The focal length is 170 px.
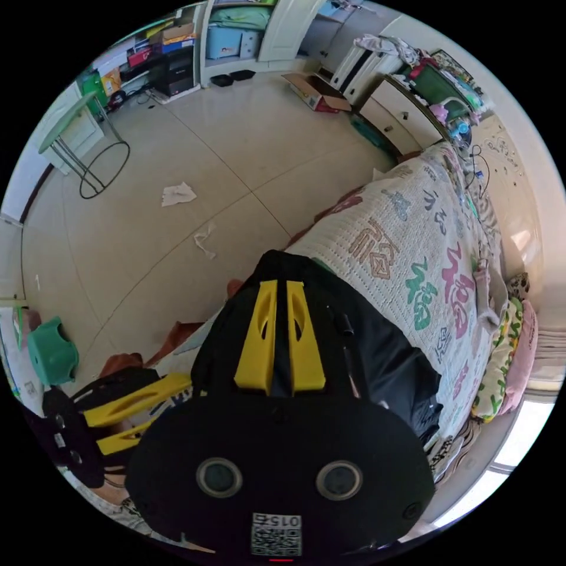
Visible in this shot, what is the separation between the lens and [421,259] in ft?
0.656

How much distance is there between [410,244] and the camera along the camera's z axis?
19.5cm

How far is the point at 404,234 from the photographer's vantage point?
0.641ft

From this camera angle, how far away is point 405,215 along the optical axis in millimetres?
204

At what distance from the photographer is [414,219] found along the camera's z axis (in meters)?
0.206
